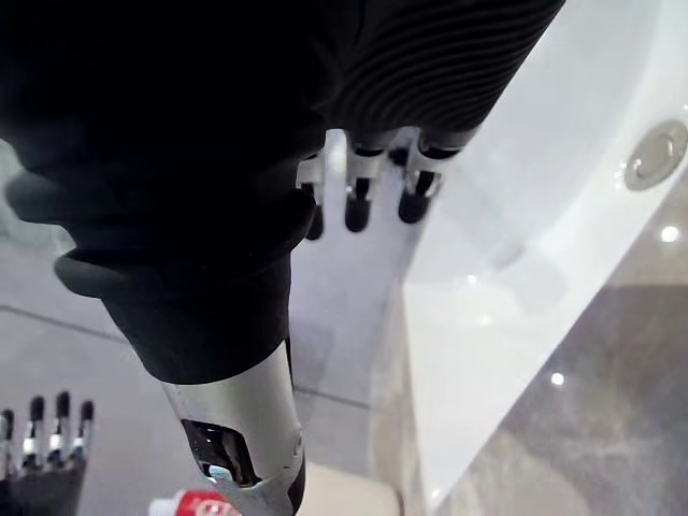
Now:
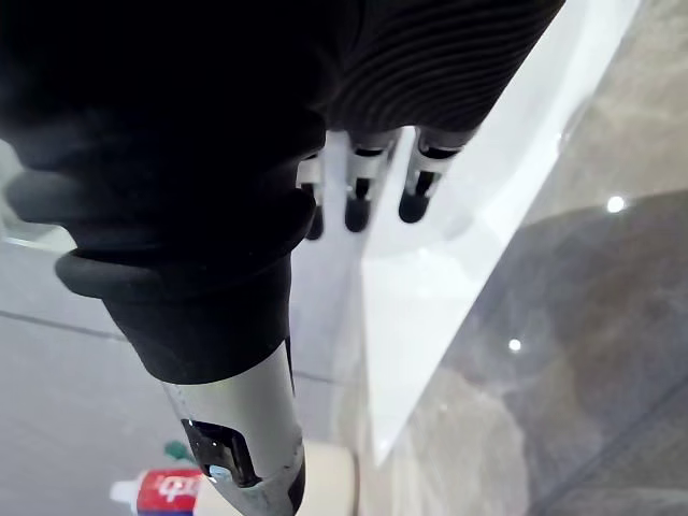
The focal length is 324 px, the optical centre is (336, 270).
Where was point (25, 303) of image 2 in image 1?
[77, 311]
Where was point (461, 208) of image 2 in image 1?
[513, 234]
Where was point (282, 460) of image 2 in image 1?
on the gripper
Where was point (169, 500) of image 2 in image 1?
out of view
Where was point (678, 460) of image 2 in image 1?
out of view
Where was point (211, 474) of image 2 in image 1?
on the gripper
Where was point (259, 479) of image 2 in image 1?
on the gripper
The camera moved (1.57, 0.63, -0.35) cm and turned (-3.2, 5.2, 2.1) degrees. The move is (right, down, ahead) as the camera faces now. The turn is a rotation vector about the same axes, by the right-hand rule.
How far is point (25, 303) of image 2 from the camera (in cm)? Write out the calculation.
Match in image 1: (77, 311)
Lens distortion: small
Without the rotation = (77, 311) rotated by (3.2, -5.2, -2.1) degrees = (28, 306)
Parallax in x = 28 - 25 = 3 px, too small to triangulate
Depth ≈ 65.6 cm
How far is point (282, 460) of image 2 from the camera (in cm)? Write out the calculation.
Match in image 1: it moves with the camera, so can't triangulate
Depth ≈ 8.3 cm
